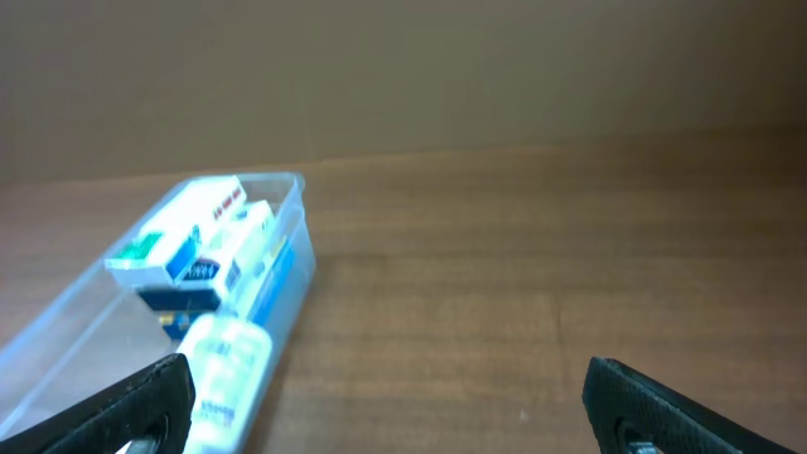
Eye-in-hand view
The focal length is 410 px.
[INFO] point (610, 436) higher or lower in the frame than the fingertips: Lower
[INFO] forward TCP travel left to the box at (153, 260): 0.180 m
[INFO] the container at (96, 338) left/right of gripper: Left
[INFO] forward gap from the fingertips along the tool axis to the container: 0.160 m
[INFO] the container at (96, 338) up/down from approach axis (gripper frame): Down 0.125 m
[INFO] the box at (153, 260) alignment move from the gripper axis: Left 0.177 m, down 0.072 m
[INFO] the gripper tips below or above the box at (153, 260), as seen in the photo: Below
